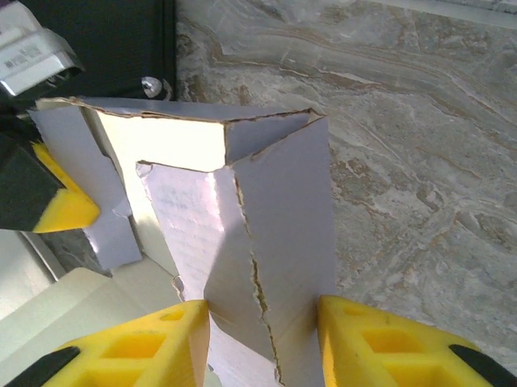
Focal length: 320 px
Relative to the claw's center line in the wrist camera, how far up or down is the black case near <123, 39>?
0.079 m up

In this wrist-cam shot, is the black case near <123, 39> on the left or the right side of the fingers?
left

